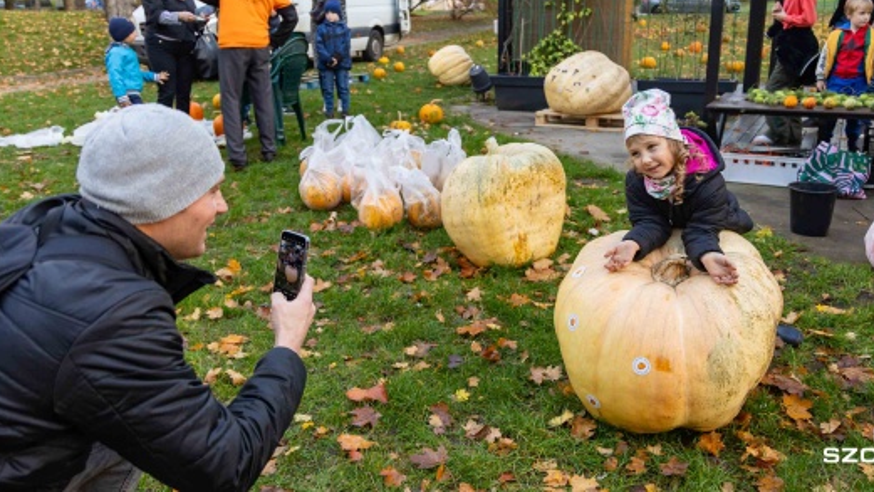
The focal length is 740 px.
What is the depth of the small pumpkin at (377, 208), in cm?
562.9
